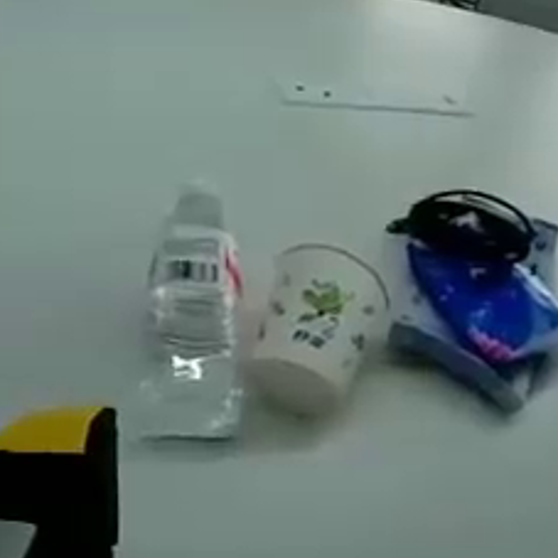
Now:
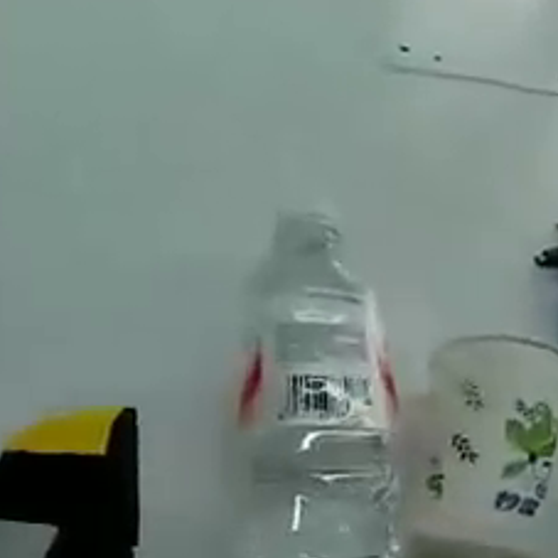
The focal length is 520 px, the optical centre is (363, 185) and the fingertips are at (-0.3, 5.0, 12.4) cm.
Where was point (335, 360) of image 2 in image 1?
[197, 254]
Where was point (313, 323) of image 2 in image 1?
[186, 238]
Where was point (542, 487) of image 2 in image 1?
[328, 332]
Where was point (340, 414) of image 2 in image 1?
[197, 282]
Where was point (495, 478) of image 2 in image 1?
[293, 322]
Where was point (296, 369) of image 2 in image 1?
[173, 260]
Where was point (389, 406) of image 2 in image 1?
[234, 289]
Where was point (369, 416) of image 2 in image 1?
[217, 287]
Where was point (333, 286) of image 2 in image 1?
[205, 221]
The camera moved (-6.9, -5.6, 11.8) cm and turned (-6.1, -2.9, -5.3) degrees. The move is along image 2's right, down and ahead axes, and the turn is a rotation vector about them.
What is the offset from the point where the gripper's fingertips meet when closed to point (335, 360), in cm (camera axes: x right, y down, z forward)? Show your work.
In image 1: (197, 254)
Lens distortion: small
With the camera's turn undone = (197, 254) rotated by (6.1, 2.9, 5.3) degrees = (224, 184)
Shift in y = 184 − 360 = -176 px
Pixels from centre = 184 − 185 = -1 px
Depth = (focal length × move down − pixels from centre × move ahead) / shift = (520 × (-5.6) − (-1) × 11.8) / (-176) = (-2912 − (-11.8)) / (-176) = -2900.2 / (-176) = 16.5 cm
Right of the camera ≈ -0.9 cm
Down from the camera ≈ 5.8 cm
Offset = (right, down, depth) − fingertips = (-0.9, 5.8, 16.5) − (-0.3, 5.0, 12.4) = (-0.6, 0.8, 4.1) cm
Would the fingertips close on that exact spot? no
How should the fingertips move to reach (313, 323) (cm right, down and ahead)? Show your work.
In image 1: (186, 238)
Lens distortion: small
With the camera's turn undone = (186, 238) rotated by (6.1, 2.9, 5.3) degrees = (214, 167)
Shift in y = 167 − 323 = -156 px
Pixels from centre = 167 − 185 = -18 px
Depth = (focal length × move down − pixels from centre × move ahead) / shift = (520 × (-5.6) − (-18) × 11.8) / (-156) = (-2912 − (-212.4)) / (-156) = -2699.6 / (-156) = 17.3 cm
Right of the camera = (x − centre x) × depth / focal length = (313 − 363) × 17.3 / 520 = -1.7 cm
Down from the camera = (y − centre y) × depth / focal length = (323 − 185) × 17.3 / 520 = 4.6 cm
Offset = (right, down, depth) − fingertips = (-1.7, 4.6, 17.3) − (-0.3, 5.0, 12.4) = (-1.4, -0.4, 4.9) cm
Would the fingertips close on that exact spot? no
